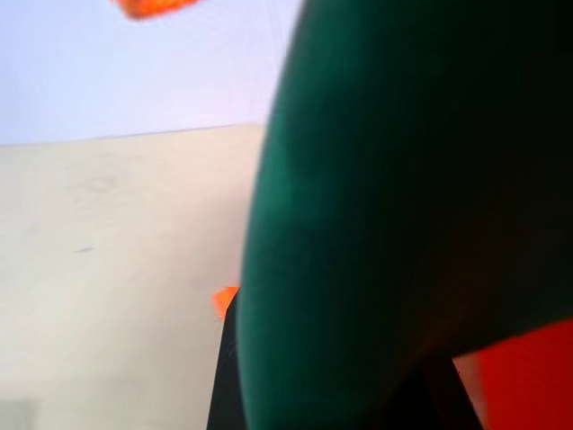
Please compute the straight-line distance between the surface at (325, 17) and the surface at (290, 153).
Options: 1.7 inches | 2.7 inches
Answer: 1.7 inches
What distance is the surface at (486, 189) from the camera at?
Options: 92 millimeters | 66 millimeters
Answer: 66 millimeters
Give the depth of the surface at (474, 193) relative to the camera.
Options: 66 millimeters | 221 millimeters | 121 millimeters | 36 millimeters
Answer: 66 millimeters
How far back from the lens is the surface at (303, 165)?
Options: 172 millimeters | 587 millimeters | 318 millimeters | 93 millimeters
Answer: 93 millimeters
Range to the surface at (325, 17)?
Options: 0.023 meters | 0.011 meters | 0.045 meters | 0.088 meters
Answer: 0.088 meters
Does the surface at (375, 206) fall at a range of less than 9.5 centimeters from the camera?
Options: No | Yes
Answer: Yes
